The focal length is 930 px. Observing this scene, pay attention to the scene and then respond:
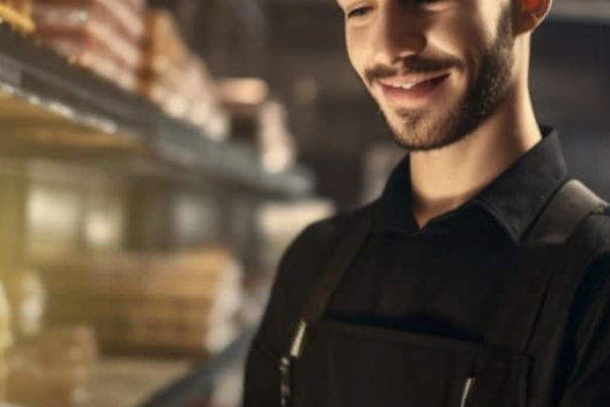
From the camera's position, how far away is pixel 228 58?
7166 millimetres

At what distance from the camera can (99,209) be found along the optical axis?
4.18 m

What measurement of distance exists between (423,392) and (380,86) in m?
0.43

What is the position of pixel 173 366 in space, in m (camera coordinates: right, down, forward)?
(-0.42, 0.52, 2.93)

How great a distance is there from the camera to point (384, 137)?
300 inches

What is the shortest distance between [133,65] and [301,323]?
133cm

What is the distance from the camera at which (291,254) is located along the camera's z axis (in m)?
1.69

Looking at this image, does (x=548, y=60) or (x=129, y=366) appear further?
(x=548, y=60)

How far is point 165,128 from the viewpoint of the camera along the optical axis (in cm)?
239

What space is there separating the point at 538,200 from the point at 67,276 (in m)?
2.08

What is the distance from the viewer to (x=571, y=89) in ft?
24.4

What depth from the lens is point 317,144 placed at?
7706 mm

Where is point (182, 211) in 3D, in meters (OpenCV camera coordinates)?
(-0.64, 0.04, 4.90)

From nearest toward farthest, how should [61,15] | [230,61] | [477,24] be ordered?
[477,24], [61,15], [230,61]

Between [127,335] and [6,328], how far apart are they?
4.46 ft

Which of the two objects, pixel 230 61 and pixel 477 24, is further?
pixel 230 61

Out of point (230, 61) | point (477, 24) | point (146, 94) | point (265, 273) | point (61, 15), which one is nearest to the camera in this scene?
point (477, 24)

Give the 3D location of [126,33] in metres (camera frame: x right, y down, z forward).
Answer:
(-0.47, -0.45, 2.53)

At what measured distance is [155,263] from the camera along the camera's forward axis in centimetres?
341

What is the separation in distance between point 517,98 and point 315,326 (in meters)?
0.46

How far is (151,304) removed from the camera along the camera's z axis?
3.13 meters

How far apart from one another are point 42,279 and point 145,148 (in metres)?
0.93

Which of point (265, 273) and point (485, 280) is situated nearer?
point (485, 280)
